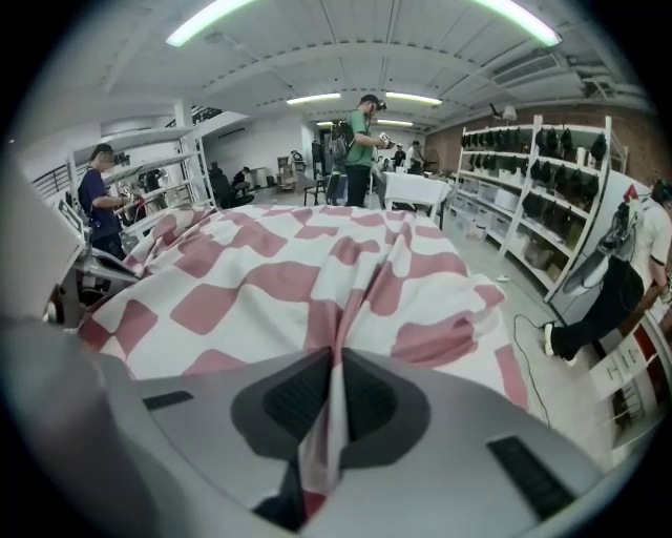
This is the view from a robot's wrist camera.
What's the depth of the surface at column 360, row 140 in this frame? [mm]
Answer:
1256 millimeters
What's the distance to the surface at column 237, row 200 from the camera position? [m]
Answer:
2.556 meters
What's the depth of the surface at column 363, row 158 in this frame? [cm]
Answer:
141.7 centimeters
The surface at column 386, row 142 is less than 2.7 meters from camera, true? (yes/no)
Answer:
yes
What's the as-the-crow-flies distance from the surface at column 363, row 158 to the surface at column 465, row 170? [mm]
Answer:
2840 millimeters
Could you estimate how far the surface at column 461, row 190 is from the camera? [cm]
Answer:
274.1 centimeters
